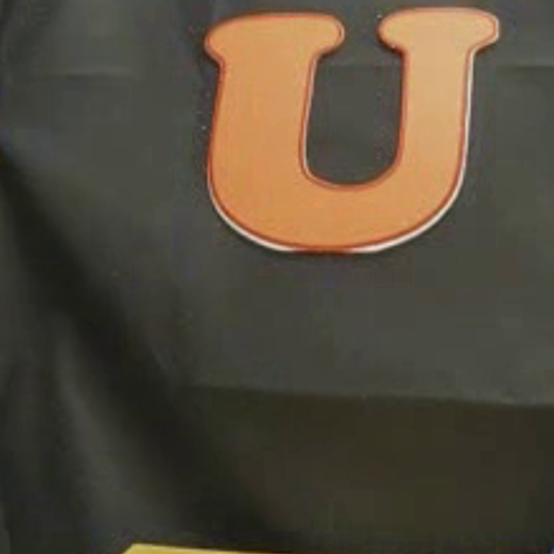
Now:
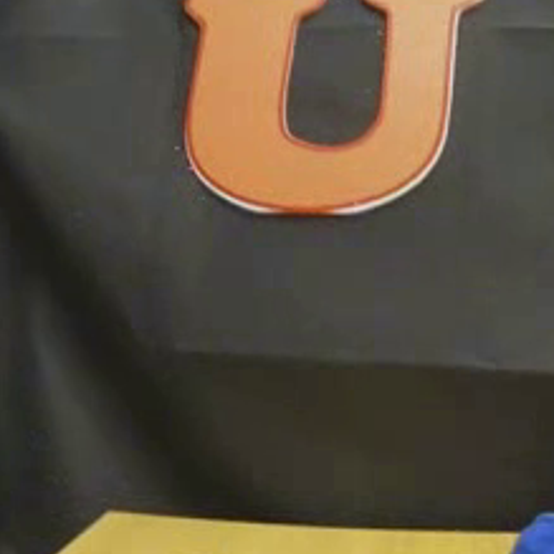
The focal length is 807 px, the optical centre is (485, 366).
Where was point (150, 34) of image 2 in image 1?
[170, 72]
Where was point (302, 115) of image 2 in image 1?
[321, 154]
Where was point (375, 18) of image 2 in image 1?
[392, 58]
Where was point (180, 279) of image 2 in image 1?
[204, 315]
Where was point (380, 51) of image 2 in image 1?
[397, 91]
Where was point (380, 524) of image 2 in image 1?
out of view
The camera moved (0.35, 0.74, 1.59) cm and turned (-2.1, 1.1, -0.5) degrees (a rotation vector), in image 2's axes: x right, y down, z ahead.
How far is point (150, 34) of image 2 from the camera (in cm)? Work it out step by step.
In image 1: (170, 72)
Lens distortion: too large to triangulate
Depth by eye: about 72.1 cm
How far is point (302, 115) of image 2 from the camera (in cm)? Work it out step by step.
In image 1: (321, 154)
Lens distortion: too large to triangulate
Depth by eye: about 71.9 cm
